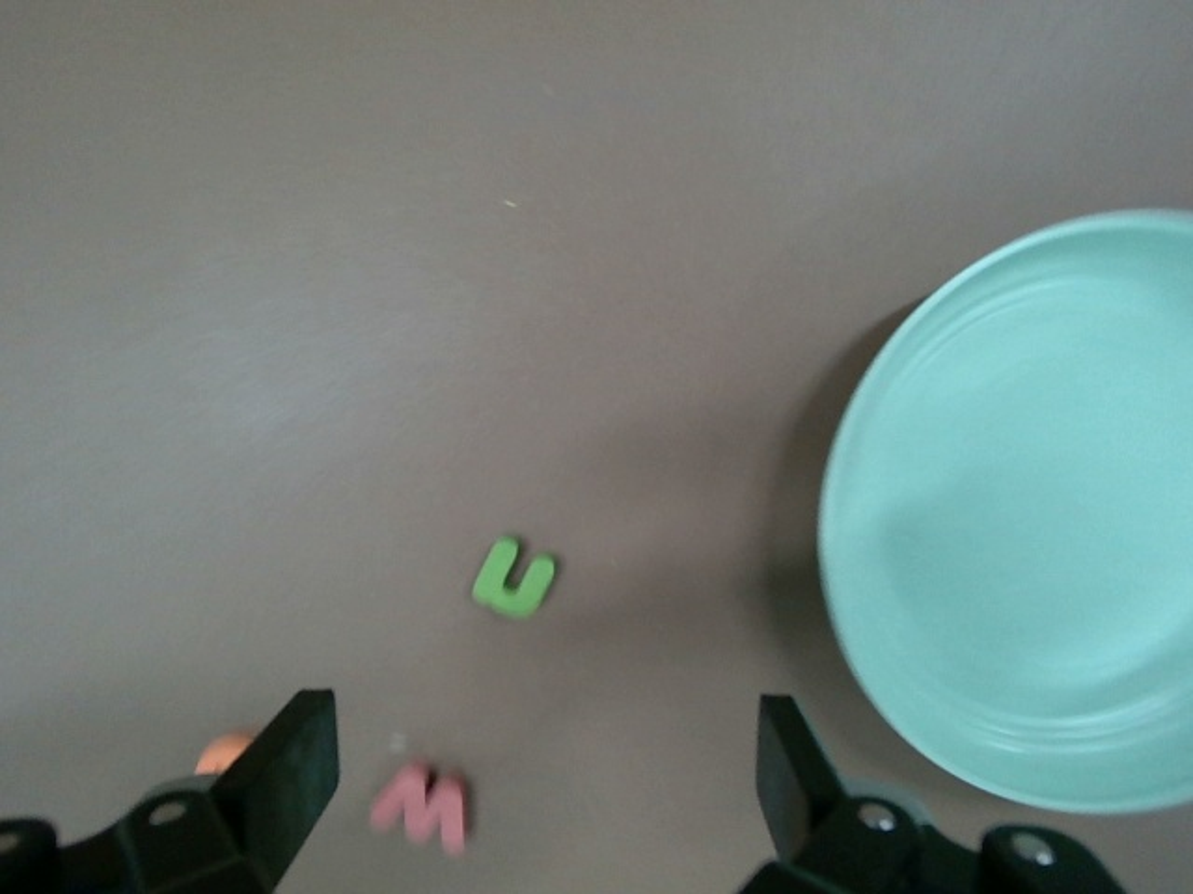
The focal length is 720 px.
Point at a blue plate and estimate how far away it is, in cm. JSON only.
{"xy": [1009, 501], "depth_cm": 25.1}
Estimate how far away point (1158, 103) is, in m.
0.245
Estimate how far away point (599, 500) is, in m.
0.255
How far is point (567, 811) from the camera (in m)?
0.266
